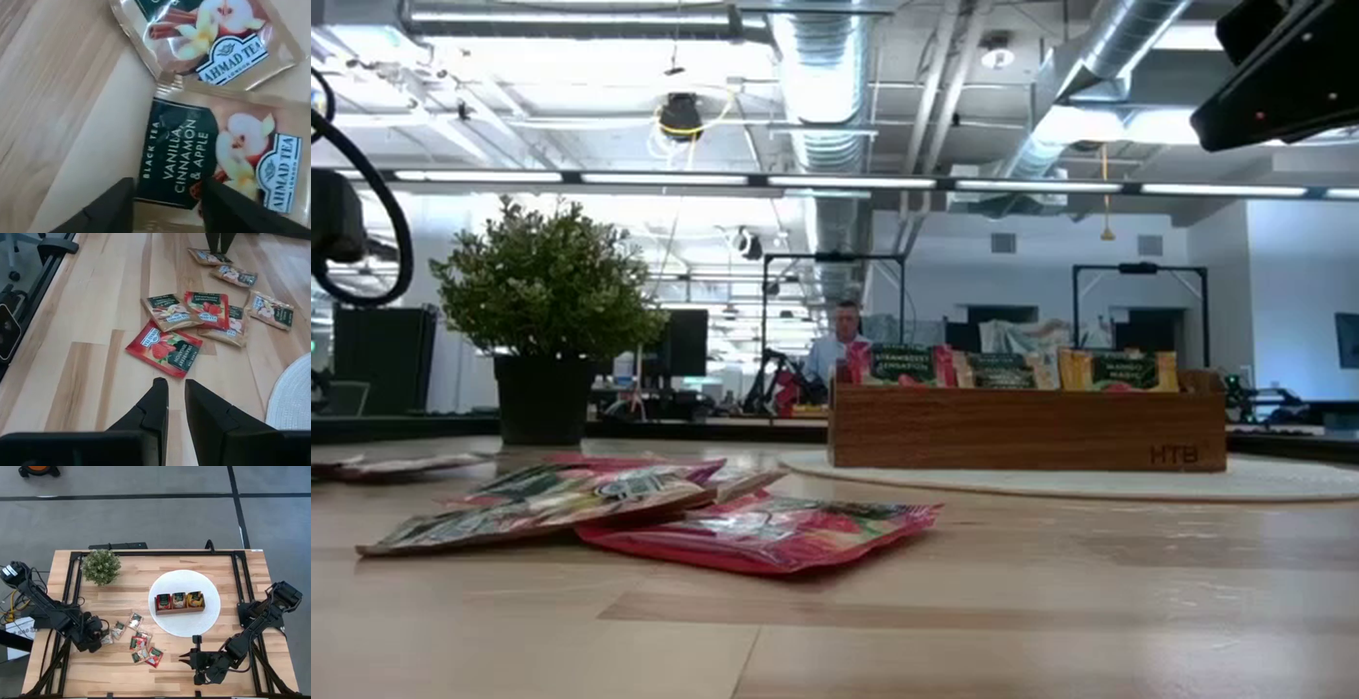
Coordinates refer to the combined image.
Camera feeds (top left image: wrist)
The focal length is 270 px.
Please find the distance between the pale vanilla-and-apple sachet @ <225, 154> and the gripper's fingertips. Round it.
approx. 0.03 m

